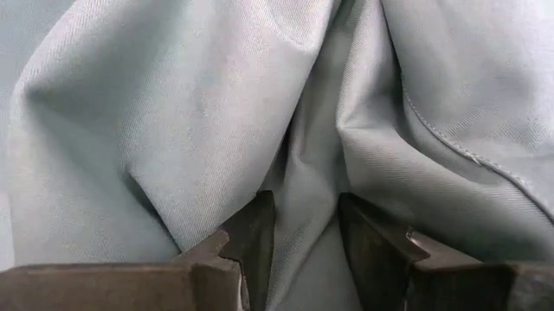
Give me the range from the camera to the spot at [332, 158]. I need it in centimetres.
10.7 cm
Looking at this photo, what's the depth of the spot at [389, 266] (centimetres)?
6.7 cm
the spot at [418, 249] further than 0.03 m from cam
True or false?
True
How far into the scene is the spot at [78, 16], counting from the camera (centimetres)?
9.0 cm
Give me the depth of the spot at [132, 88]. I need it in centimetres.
10.5 cm
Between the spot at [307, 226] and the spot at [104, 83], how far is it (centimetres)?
9.1 cm
